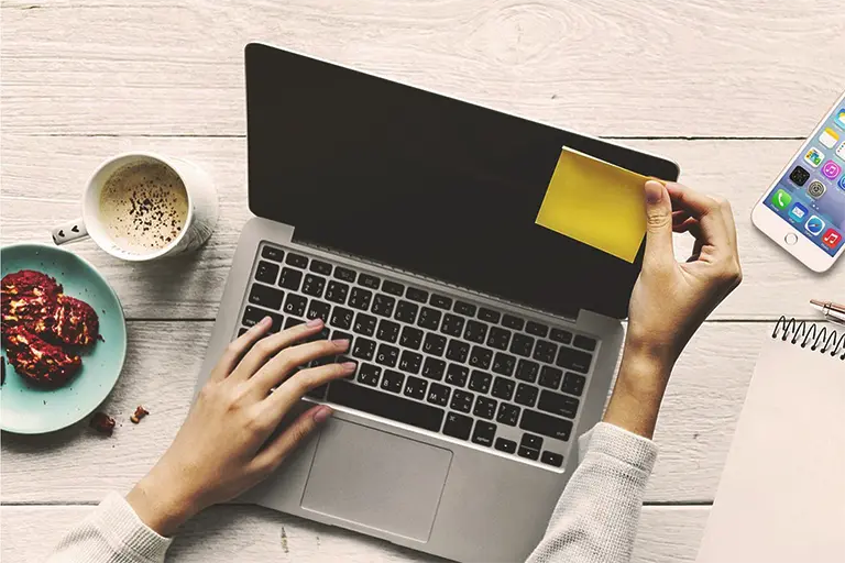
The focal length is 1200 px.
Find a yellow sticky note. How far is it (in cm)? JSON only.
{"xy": [595, 205], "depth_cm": 84.7}
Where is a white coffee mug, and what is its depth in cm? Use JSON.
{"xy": [185, 235], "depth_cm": 91.0}
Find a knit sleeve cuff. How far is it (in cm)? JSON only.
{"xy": [619, 445], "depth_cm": 86.8}
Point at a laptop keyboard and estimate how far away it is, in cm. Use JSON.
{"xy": [432, 356], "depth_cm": 92.8}
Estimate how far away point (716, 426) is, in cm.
96.3
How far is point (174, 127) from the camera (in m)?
0.981
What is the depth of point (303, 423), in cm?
93.0
